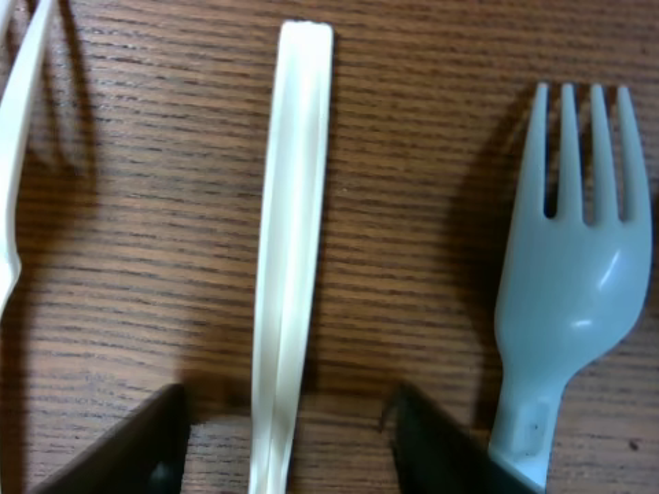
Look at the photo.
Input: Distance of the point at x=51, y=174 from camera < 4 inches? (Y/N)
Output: Y
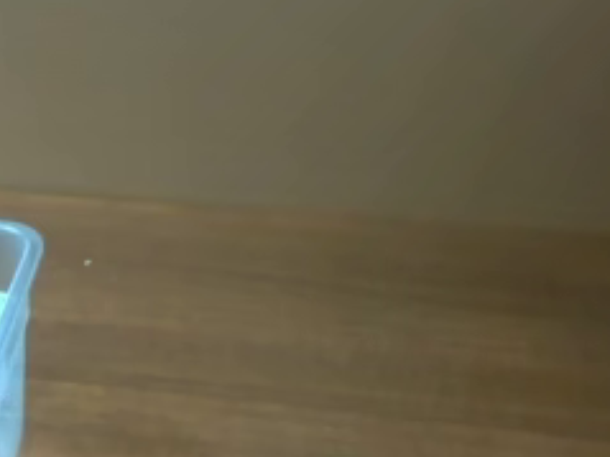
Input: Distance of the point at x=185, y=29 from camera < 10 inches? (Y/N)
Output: N
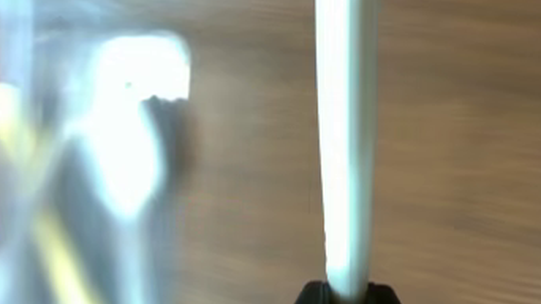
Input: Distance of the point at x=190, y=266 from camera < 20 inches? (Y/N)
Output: Y
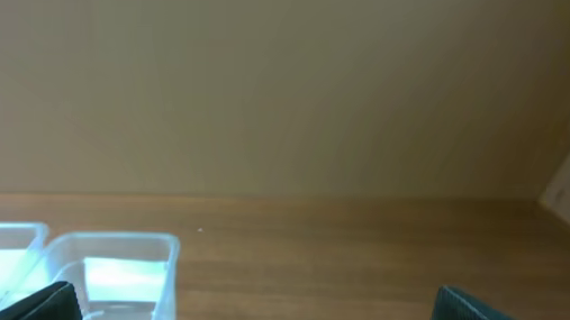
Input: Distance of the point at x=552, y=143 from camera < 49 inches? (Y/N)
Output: Y
